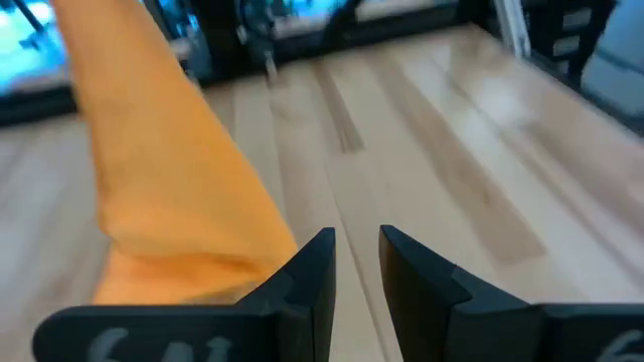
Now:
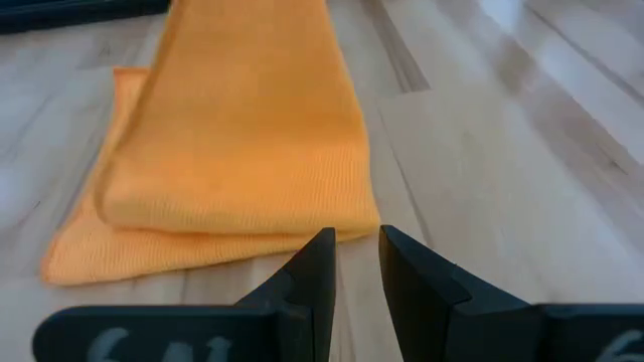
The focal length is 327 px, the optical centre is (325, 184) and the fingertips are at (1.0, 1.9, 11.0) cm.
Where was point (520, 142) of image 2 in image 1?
[428, 189]
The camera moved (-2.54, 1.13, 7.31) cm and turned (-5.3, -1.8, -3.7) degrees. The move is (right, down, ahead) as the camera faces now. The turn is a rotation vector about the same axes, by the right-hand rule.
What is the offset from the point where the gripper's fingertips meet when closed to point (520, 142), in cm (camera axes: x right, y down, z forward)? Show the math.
Match in image 1: (428, 189)
Lens distortion: small
Corrected for the turn = (428, 189) rotated by (5.3, 1.8, 3.7) degrees = (440, 166)
Shift in x = 440 - 520 = -80 px
Pixels from centre = 440 - 325 = 115 px
Depth = (focal length * move right - pixels from centre * move ahead) / shift = (327 * (-2.54) - 115 * 7.31) / (-80) = (-830.58 - 840.65) / (-80) = -1671.23 / (-80) = 20.9 cm
Right of the camera = (x - centre x) * depth / focal length = (520 - 325) * 20.9 / 327 = 12.5 cm
Down from the camera = (y - centre y) * depth / focal length = (142 - 184) * 20.9 / 327 = -2.7 cm
From the fingertips = (right, down, depth) - fingertips = (12.5, -2.7, 20.9) - (1.0, 1.9, 11.0) = (11.5, -4.6, 9.9) cm
If I closed now, would that point be between the fingertips? no
